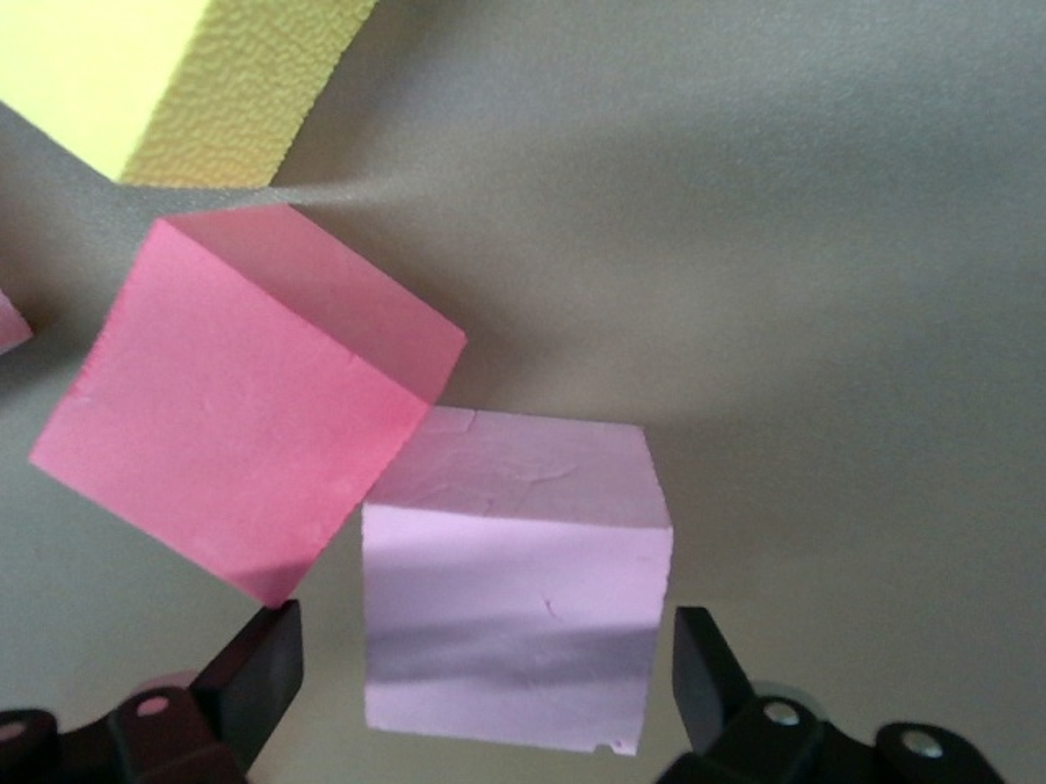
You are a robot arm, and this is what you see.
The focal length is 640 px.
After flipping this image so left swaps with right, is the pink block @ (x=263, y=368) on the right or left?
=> right
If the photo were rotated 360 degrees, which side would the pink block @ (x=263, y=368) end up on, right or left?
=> left
